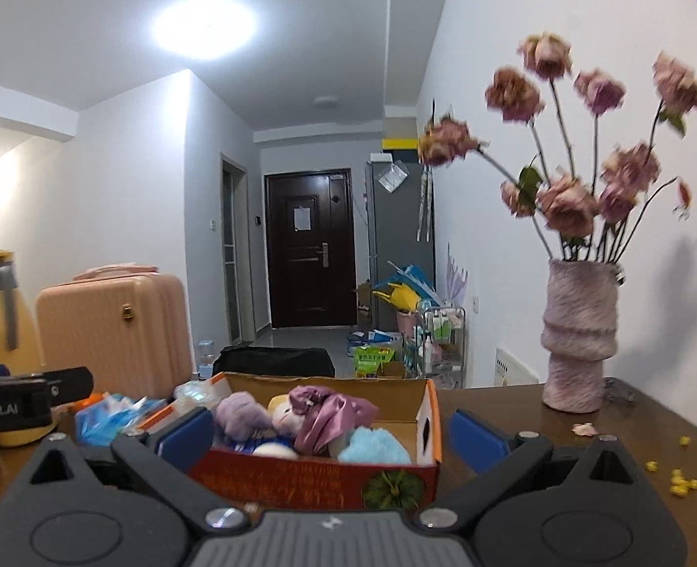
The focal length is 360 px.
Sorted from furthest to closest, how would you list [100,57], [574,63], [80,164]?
[80,164] > [100,57] > [574,63]

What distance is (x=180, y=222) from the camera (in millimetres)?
2646

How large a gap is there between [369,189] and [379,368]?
152.4 centimetres

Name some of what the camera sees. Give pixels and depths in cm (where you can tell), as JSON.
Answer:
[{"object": "cardboard box", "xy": [317, 485], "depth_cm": 29.5}, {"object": "satiny purple cloth", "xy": [327, 412], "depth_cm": 35.2}, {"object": "brown wooden counter", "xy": [552, 427]}, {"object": "pink vase", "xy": [580, 334], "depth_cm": 46.0}]

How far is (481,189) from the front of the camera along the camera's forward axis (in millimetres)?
1672

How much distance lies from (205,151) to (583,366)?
3335 millimetres

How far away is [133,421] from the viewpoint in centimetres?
40.2

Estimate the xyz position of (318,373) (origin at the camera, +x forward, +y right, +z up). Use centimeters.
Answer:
(128.6, -10.6, -32.2)

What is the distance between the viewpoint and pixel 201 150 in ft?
9.68

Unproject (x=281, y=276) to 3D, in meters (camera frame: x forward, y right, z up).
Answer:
(4.895, -0.902, 0.106)

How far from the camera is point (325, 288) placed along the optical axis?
4.88 m

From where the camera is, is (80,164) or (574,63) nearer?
(574,63)

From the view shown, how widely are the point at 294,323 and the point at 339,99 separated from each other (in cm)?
295.3

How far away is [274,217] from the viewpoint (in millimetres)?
4841

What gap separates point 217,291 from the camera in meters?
3.32

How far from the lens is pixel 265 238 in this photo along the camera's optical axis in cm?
484.3

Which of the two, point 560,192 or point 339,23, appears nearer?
point 560,192

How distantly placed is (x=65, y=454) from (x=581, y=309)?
22.59 inches
